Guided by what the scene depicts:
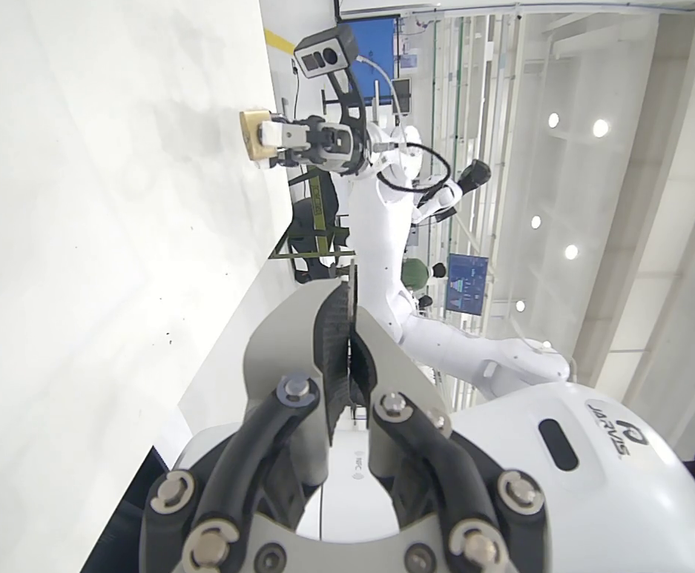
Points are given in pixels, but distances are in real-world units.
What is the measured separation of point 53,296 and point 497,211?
6.027 meters

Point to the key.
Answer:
(354,285)

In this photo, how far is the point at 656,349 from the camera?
12.617 ft

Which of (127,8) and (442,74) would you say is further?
(442,74)

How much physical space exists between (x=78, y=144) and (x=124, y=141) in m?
0.054

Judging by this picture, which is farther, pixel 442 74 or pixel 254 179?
pixel 442 74

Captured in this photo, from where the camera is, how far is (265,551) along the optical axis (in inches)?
2.27

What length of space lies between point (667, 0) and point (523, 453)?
475.3 cm

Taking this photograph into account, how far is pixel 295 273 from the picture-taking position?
122.87 inches

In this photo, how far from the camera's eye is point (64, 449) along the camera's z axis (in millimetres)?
225

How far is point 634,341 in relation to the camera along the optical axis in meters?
4.144

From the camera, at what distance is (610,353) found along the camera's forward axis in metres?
4.278

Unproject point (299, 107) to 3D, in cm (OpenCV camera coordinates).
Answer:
(-44.9, -167.3, 341.0)

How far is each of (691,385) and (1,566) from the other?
5.156 meters

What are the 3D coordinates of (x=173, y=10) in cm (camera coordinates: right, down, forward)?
(-18.3, -29.2, 38.0)

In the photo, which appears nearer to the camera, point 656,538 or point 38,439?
point 38,439

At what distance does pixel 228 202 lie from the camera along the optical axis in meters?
0.504

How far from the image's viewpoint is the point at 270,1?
265.0 cm
